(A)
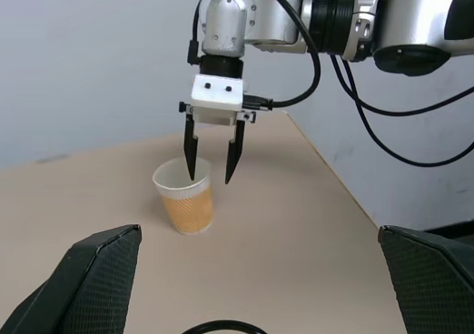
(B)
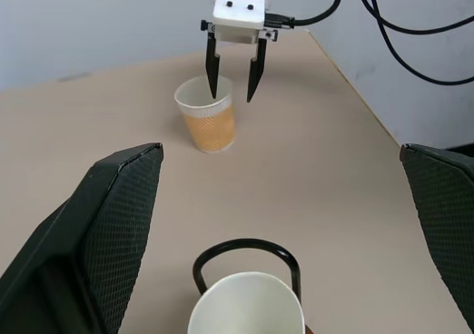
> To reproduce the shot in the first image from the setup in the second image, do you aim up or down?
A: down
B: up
B
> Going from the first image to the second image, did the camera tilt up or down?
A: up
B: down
B
